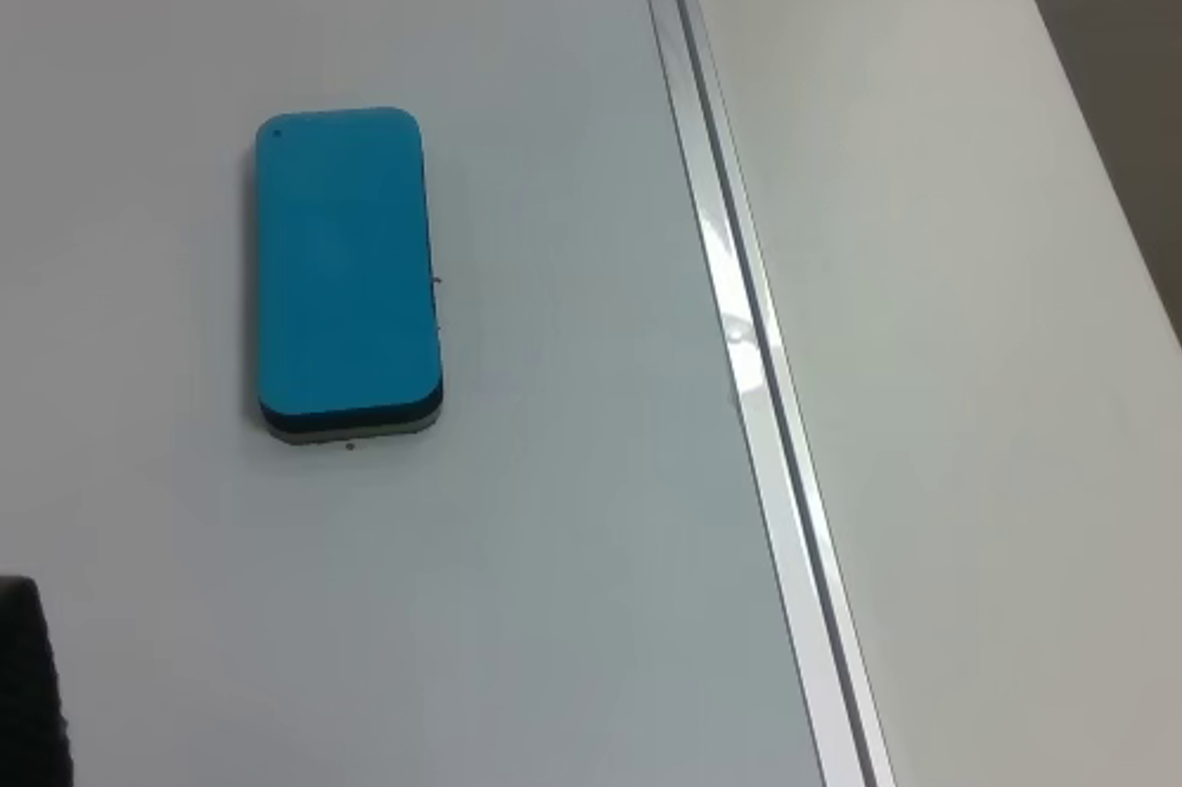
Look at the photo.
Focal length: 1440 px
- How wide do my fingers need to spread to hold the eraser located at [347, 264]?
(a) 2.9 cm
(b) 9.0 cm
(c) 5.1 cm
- c
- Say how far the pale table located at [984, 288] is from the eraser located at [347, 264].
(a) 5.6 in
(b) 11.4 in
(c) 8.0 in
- c
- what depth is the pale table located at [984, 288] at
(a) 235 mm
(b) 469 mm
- b
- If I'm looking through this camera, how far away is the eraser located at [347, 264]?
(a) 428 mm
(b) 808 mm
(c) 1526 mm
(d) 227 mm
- a
